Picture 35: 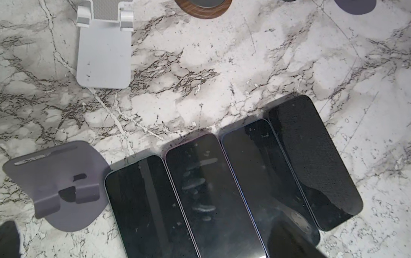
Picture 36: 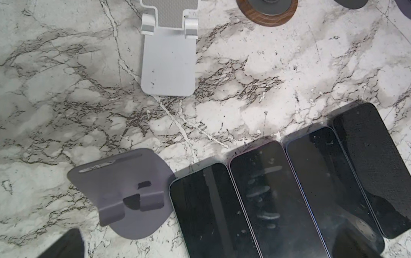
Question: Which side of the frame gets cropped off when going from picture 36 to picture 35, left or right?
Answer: left

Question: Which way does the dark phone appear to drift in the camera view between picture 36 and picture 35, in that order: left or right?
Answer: left

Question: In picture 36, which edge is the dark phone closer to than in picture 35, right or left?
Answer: right

